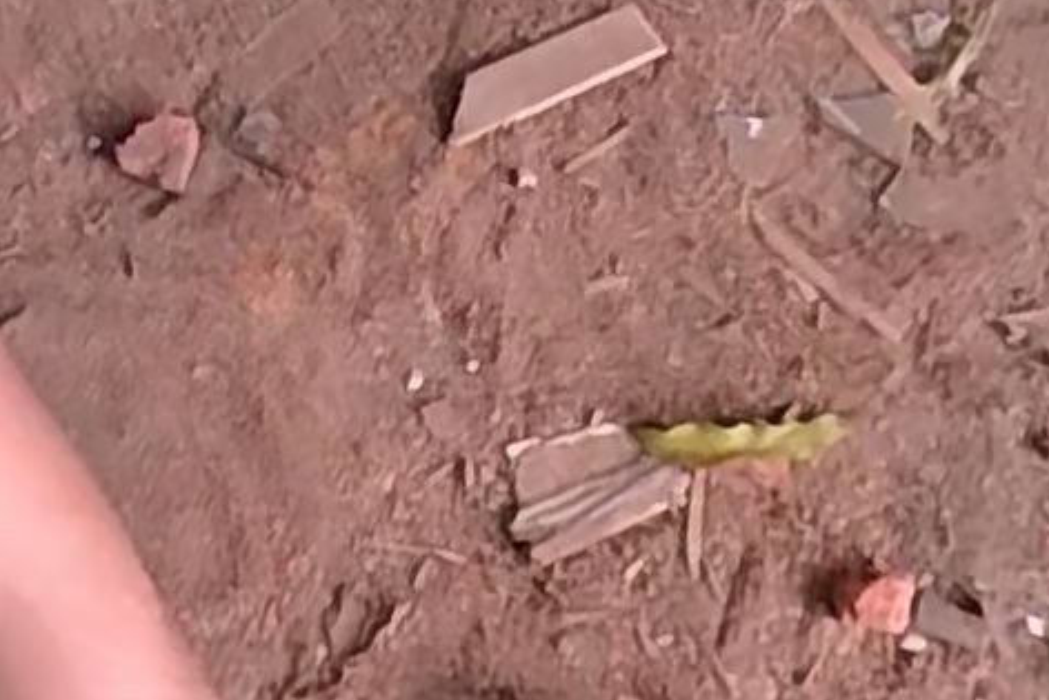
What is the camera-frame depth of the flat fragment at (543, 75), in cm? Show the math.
Edges: (447, 140), (666, 44)
Physical size parallel to the image plane ≈ 13.3 cm
Size in pixels = √((666 − 447)² + (140 − 44)²) = 239 px
Focal length ≈ 1420 px
Distance = focal length × physical size / size in pixels = 1420 × 13.3 / 239 = 79.0 cm
